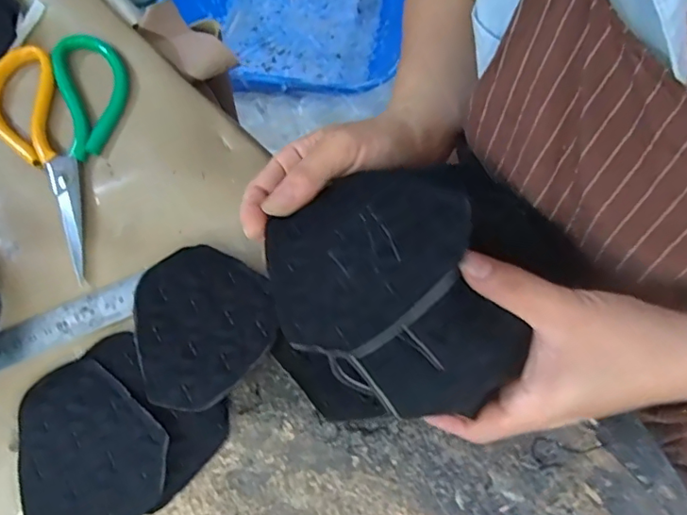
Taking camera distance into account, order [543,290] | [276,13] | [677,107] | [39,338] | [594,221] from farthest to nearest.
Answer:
[276,13], [39,338], [594,221], [543,290], [677,107]

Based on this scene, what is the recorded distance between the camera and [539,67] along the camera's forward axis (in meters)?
0.258

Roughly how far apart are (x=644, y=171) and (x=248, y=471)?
0.861 feet

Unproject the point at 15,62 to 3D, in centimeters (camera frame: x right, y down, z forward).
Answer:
(-24.9, -14.8, 40.1)

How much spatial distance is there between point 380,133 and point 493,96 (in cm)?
6.4

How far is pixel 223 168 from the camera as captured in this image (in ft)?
1.259

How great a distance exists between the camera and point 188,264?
355 millimetres

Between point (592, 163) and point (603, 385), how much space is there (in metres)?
0.105

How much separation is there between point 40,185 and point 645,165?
37.6cm

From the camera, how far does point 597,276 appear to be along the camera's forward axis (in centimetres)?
29.5

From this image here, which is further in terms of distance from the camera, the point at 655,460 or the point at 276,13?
the point at 276,13

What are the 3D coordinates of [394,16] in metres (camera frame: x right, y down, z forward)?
(0.113, -0.531, 1.165)

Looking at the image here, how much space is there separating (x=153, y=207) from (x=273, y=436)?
17.9 cm

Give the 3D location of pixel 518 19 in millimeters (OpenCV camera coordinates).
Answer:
(83, -114, 252)

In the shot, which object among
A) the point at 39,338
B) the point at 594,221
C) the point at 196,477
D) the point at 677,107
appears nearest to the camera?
the point at 677,107

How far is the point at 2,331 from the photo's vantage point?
0.345 meters

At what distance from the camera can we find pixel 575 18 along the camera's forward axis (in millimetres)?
234

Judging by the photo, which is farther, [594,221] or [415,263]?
[594,221]

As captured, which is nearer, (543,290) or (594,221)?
(543,290)

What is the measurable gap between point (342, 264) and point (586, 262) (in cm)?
14.6

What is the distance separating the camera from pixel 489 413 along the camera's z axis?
0.265 m

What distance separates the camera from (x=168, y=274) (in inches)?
13.94

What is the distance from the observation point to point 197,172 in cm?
38.2
